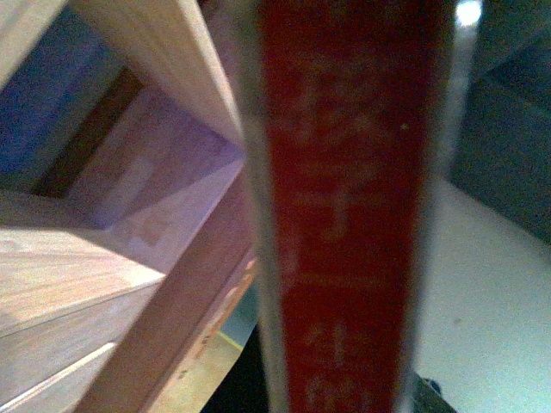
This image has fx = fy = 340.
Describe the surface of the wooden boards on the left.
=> The pale boards have a visible streaky wood grain.
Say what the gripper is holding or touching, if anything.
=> Apparently a red object with pale edges
Please verify whether the lens is less than 9cm from the red block at (x=343, y=215). Return a boolean.
=> true
Tell me how far into the scene the point at (x=381, y=39) sits, measured from the camera. Give it in centimeters. Digits only.
=> 5.1
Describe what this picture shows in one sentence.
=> A blurry red object with pale edges and faint lighter markings fills the middle of a tilted close-up view, with a light wooden structure like shelving on the left and a pale grey surface on the right.
I want the depth gap: how far behind the point at (x=357, y=175) is the point at (x=188, y=233) in centimeters? Digits only.
=> 67.1
